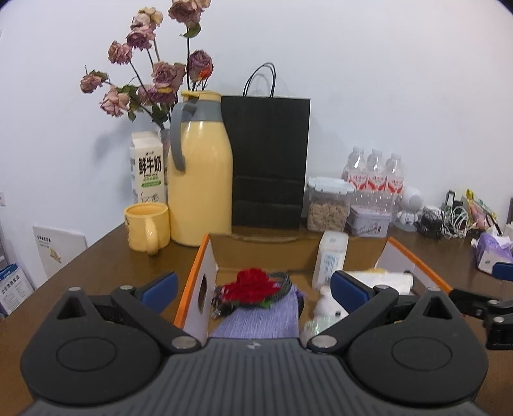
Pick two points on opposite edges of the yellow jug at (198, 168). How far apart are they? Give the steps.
Physical size ~ 13.2 cm
Edges: (167, 168), (232, 168)
Size in the image = 232 - 167 = 65 px
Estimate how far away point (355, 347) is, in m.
0.054
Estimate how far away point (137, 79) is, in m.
0.604
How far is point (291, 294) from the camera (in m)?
0.288
